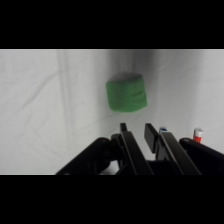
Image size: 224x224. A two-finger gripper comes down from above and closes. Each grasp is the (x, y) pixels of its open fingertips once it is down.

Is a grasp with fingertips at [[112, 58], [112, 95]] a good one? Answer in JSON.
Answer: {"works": false, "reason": "finger_hits_object"}

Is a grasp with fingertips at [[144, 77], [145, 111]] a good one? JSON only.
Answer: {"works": false, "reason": "slips"}

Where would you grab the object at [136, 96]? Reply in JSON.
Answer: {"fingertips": [[121, 79], [122, 112]]}

